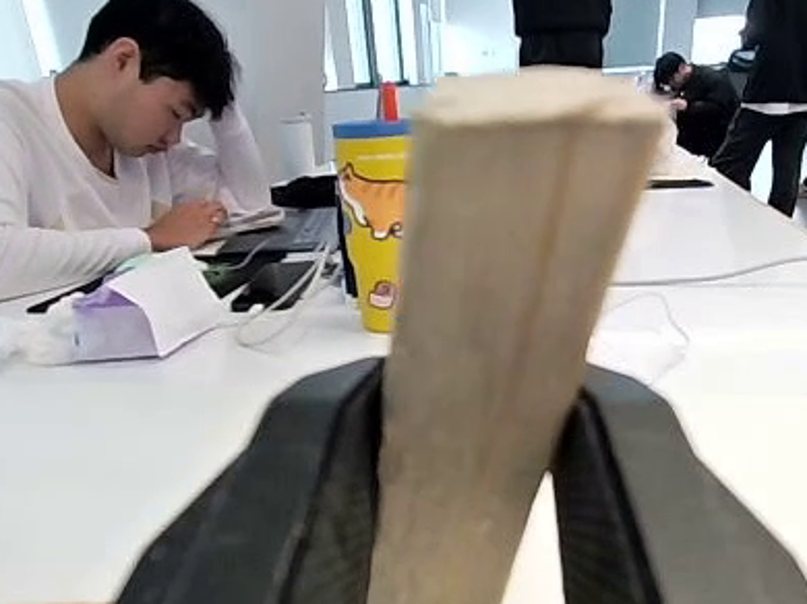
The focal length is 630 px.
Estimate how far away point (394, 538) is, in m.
0.09
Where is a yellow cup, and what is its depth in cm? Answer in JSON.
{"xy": [369, 149], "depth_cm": 51.5}
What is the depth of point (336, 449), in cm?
6.9
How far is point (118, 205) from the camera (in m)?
0.96
